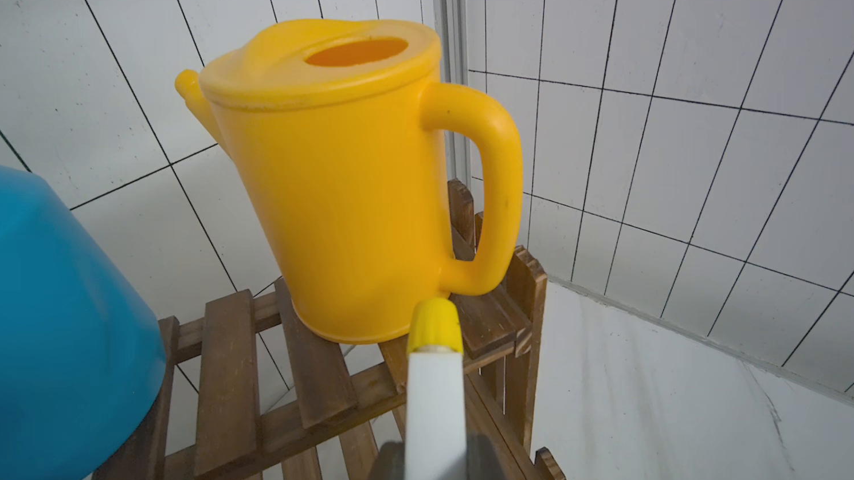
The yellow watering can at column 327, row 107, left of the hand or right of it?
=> Left.
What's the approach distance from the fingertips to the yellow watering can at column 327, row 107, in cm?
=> Roughly 5.8 centimeters.
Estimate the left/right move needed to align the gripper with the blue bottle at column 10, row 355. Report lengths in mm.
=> Left by 122 millimeters.
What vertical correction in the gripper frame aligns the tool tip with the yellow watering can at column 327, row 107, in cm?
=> Up by 6.8 centimeters.
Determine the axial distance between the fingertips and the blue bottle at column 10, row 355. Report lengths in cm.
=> Roughly 2.5 centimeters.
